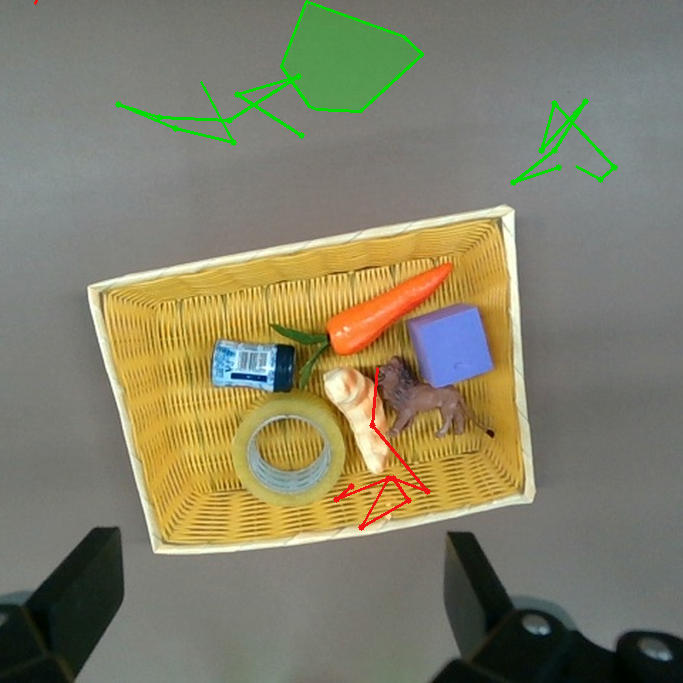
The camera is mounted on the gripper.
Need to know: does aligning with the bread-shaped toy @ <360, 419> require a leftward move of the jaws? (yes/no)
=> no
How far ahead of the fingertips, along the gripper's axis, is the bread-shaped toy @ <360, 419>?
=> 37 cm or so.
